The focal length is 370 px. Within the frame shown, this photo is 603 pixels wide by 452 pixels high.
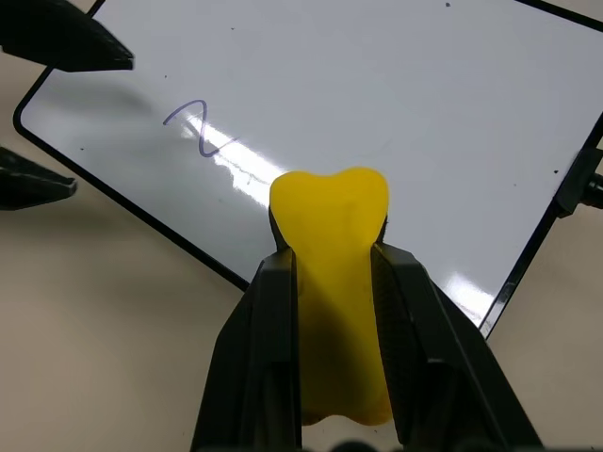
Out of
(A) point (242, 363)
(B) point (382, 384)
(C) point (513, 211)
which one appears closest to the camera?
(A) point (242, 363)

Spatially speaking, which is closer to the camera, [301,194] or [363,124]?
[301,194]

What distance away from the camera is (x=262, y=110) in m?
0.169

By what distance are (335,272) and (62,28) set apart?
0.449 feet

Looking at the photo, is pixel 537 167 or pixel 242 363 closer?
pixel 242 363

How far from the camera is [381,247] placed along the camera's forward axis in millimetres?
95

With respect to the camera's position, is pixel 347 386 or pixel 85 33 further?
pixel 85 33

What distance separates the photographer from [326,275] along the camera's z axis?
3.86 inches

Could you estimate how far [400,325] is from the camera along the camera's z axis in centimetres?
7.2

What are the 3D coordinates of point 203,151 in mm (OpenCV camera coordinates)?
(-42, -34, 168)

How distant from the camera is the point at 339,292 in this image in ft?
0.317

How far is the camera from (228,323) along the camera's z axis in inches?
2.75

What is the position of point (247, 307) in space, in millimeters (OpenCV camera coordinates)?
(-10, 16, 73)

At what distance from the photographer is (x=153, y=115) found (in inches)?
6.98

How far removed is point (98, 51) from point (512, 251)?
6.87 inches

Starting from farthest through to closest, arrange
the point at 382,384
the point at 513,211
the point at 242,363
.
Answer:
the point at 513,211, the point at 382,384, the point at 242,363

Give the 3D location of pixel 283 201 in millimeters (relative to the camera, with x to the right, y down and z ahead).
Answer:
(-4, -7, 107)

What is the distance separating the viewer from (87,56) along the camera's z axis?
0.476 feet

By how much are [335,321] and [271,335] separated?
0.033 m

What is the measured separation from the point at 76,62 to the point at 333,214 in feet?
0.403

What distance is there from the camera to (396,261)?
81mm
